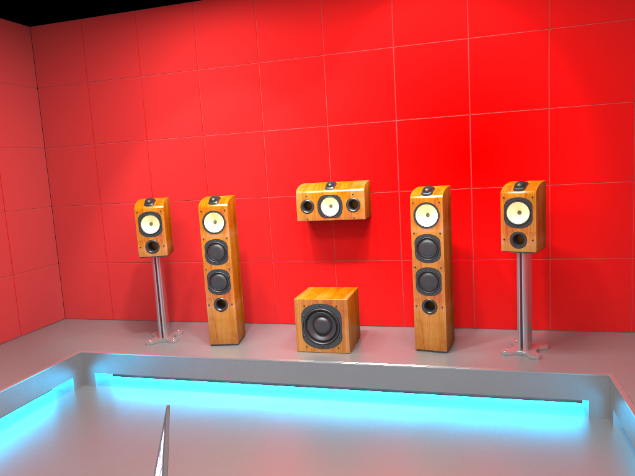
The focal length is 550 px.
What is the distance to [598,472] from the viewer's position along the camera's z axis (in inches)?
99.0

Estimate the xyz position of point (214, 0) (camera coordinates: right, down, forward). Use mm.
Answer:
(-766, -1770, 4104)

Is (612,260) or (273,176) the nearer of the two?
(612,260)

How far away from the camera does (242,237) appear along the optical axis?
431 cm

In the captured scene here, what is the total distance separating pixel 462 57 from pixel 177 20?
7.10 feet

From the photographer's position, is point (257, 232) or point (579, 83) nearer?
point (579, 83)

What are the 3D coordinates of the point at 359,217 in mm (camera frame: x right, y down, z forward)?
(294, -139, 3800)

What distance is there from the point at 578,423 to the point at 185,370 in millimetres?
2411

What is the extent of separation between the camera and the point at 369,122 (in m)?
3.92

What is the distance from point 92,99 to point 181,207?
3.82ft

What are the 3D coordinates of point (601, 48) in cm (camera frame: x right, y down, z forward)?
(179, -119, 346)

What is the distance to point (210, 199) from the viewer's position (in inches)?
148

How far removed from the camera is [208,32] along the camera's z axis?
13.6 ft

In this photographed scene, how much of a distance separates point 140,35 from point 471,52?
8.28 ft

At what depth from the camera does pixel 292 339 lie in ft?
12.8

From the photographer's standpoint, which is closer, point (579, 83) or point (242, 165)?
point (579, 83)

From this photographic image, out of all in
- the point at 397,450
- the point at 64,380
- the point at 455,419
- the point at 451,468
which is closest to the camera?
the point at 451,468

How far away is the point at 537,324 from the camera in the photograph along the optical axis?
380 centimetres

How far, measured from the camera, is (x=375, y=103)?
12.8 ft

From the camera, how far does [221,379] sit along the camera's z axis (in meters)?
3.63

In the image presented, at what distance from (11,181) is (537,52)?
400 centimetres

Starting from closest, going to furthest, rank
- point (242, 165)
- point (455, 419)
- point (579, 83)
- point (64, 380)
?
point (455, 419) → point (579, 83) → point (64, 380) → point (242, 165)

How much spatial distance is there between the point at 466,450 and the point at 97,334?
2936 millimetres
